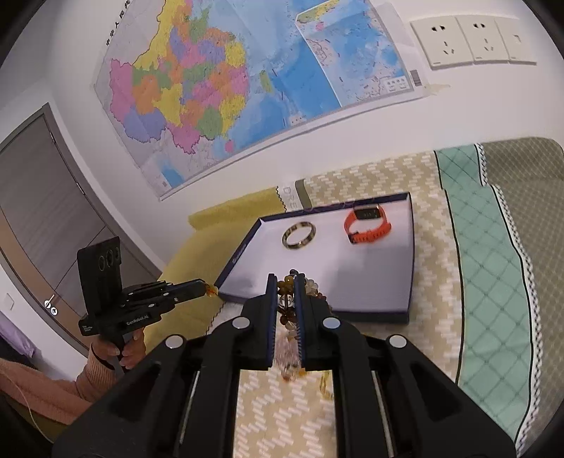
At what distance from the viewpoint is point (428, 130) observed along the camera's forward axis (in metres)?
0.284

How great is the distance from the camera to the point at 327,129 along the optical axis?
37.1cm

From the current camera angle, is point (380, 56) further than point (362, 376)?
Yes

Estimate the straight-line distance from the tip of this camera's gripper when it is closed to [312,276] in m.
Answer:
0.174

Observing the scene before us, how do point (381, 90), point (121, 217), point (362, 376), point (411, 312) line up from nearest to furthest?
point (362, 376), point (411, 312), point (381, 90), point (121, 217)

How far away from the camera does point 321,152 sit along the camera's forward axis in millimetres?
408

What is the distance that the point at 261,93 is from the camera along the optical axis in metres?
0.362

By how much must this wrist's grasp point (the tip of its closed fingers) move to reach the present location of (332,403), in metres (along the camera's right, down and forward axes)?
(0.045, 0.132, 0.022)

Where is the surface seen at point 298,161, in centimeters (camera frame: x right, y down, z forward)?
(3.1, -13.7, 44.3)

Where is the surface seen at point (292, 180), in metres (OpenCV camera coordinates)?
(0.018, -0.104, 0.480)

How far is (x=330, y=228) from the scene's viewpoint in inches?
13.95

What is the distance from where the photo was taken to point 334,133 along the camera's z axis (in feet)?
1.215

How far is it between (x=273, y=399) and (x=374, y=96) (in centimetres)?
45.0

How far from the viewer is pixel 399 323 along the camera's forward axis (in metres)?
0.178

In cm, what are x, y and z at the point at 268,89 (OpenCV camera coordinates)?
(-3.1, -26.0, 35.2)

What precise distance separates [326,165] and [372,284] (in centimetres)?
26.9

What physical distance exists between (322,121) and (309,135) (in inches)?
1.60

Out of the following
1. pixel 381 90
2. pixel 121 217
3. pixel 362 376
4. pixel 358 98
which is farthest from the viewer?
pixel 121 217

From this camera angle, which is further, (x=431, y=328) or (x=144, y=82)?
(x=144, y=82)

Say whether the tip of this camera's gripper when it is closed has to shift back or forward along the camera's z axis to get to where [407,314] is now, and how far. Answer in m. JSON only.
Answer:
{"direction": "forward", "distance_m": 0.035}

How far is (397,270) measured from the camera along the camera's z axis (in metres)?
0.230

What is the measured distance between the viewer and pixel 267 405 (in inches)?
6.89

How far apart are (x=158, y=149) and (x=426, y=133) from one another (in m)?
0.727

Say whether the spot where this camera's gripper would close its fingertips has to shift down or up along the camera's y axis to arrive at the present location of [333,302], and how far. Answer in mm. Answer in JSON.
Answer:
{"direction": "down", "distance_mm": 55}

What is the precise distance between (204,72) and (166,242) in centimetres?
98.8

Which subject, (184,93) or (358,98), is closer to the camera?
(358,98)

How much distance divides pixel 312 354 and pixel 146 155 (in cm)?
82.6
